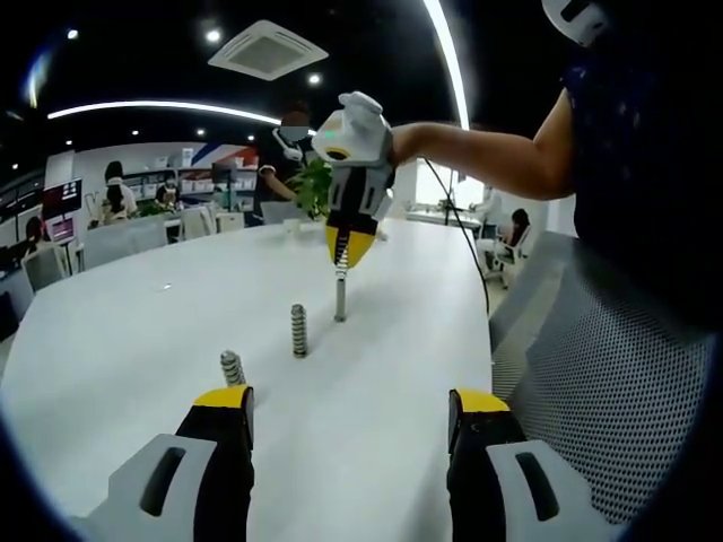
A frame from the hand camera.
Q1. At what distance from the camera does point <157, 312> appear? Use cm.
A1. Depth: 29.0 cm.

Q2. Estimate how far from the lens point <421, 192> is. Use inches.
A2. Around 185.1 in.

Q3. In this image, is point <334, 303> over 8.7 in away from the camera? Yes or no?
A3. Yes

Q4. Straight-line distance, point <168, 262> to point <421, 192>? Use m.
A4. Close to 4.917 m.

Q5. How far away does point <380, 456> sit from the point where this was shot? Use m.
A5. Roughly 0.135 m from the viewpoint.

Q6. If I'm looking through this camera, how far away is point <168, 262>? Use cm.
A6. Estimated at 56.4 cm.

